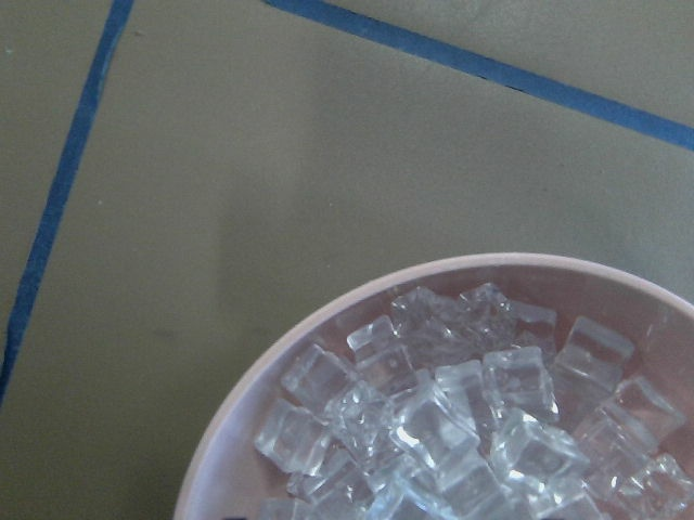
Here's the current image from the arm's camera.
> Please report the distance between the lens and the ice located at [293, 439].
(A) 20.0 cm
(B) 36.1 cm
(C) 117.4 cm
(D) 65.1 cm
A
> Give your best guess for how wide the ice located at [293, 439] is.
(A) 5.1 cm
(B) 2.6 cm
B
